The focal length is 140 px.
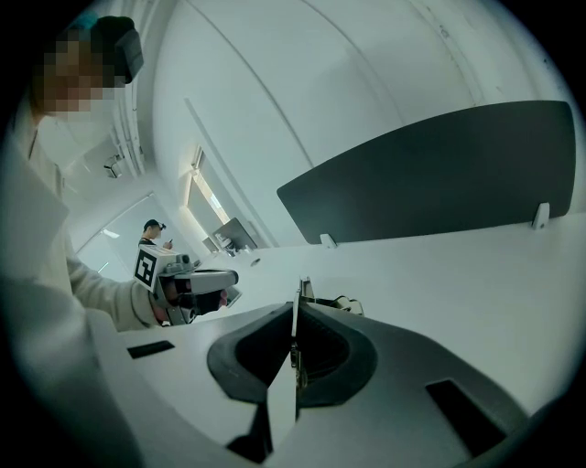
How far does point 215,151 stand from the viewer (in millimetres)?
745

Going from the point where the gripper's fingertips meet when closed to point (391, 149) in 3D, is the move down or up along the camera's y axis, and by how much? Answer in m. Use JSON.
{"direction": "up", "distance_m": 0.224}

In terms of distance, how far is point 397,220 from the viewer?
297 millimetres

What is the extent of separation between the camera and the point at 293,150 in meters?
0.483

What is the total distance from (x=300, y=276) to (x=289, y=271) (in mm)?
75

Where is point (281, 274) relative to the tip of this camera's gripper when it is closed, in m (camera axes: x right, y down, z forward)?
(-0.045, 0.108, 0.405)

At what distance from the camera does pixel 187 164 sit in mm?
1272

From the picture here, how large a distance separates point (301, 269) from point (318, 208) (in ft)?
0.705

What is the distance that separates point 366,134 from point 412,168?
0.190 m

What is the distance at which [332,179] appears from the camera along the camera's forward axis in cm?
33.8

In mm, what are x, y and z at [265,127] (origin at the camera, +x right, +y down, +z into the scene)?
(-120, -434, 480)

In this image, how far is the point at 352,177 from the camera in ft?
1.008

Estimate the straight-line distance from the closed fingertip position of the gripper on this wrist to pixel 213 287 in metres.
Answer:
0.140

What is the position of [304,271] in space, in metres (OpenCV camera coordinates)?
(0.032, 0.132, 0.450)

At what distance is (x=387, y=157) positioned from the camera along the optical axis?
236 millimetres

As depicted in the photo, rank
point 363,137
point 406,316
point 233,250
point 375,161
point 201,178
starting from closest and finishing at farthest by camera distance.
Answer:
point 406,316 → point 375,161 → point 363,137 → point 233,250 → point 201,178

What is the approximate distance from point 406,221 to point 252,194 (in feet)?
2.495

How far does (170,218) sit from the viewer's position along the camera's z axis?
2116 mm

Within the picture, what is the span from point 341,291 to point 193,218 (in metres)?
2.962

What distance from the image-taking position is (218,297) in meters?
0.205

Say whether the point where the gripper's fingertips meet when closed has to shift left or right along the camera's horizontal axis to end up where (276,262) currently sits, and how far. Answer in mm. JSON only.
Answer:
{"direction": "left", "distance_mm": 76}

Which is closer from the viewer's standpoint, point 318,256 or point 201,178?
point 318,256

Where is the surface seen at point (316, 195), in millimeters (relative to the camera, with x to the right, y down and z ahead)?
(63, -110, 394)

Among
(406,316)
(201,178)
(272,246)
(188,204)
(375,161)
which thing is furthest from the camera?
(188,204)

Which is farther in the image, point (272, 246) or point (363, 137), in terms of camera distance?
point (272, 246)

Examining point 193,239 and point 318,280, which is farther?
point 193,239

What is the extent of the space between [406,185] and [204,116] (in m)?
1.074
